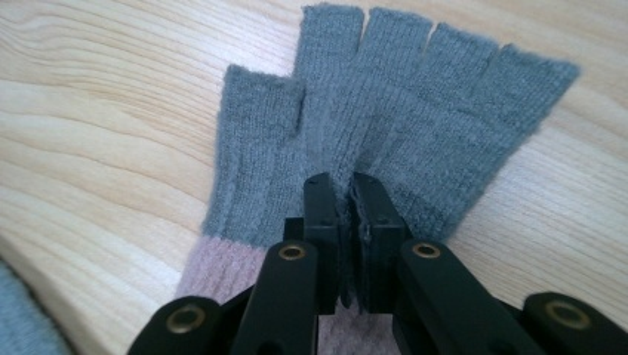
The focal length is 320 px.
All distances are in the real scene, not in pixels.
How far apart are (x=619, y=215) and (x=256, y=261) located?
0.14 m

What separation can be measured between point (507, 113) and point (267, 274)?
9.9 cm

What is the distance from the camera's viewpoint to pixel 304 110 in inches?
5.04

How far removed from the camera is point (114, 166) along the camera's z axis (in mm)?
145

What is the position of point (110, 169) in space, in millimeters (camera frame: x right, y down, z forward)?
(-92, -4, 145)

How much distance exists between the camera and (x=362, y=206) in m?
0.09

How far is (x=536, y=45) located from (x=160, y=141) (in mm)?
172

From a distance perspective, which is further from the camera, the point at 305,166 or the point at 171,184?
the point at 171,184

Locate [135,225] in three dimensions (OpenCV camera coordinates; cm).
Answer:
(-7.6, 2.0, 13.8)

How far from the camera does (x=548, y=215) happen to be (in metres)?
0.12

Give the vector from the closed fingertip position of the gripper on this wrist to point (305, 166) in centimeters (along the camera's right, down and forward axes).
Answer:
(-1.2, -1.3, 0.8)

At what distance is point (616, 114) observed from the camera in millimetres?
131

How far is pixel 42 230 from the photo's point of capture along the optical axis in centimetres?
14.1

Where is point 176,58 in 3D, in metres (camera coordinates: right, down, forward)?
(-0.065, -0.058, 0.153)

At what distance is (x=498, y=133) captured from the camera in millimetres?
110

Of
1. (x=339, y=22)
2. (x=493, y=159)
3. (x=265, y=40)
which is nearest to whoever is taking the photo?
(x=493, y=159)

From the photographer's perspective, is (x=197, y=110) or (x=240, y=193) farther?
(x=197, y=110)

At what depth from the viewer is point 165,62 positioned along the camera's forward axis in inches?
6.05

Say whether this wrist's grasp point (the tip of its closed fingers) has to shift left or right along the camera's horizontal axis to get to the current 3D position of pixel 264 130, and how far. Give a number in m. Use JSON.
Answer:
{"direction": "left", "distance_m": 0.028}

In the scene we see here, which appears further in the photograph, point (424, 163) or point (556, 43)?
point (556, 43)

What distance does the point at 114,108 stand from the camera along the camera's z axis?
0.495 ft

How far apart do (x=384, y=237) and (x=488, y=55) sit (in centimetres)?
8.5

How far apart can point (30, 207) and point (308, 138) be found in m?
0.13

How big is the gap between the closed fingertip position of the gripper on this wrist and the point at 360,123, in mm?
30

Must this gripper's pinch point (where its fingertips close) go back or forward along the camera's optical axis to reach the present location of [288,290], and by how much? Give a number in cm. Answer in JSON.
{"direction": "back", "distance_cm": 5.4}

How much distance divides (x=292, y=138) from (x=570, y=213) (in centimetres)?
11.2

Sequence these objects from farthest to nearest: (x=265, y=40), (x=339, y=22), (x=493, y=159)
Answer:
(x=265, y=40) → (x=339, y=22) → (x=493, y=159)
